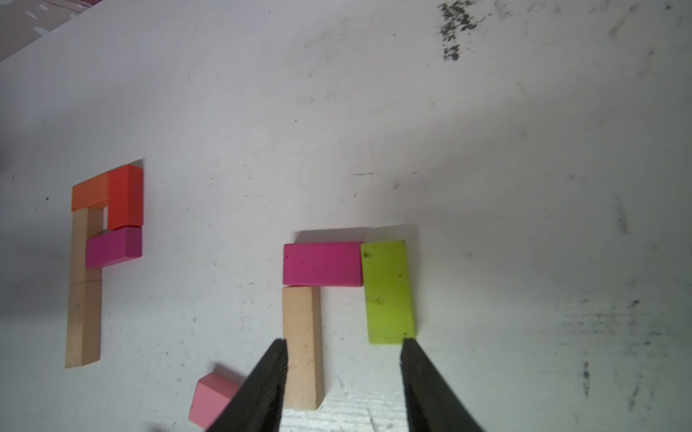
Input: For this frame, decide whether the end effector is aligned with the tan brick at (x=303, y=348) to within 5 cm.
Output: no
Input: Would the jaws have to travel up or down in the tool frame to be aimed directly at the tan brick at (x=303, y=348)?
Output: down
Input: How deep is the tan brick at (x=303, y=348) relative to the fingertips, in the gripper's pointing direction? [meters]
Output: 0.049 m
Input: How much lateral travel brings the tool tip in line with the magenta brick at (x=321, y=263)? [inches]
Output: 0.7 in to the left
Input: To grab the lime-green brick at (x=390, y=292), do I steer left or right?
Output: right
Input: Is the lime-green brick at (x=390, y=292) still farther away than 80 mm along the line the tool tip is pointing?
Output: no
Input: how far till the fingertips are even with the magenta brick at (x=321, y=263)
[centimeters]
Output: 7.8 cm
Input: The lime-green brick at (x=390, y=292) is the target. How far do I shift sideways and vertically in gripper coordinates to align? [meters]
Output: 0.029 m to the right, then 0.025 m down
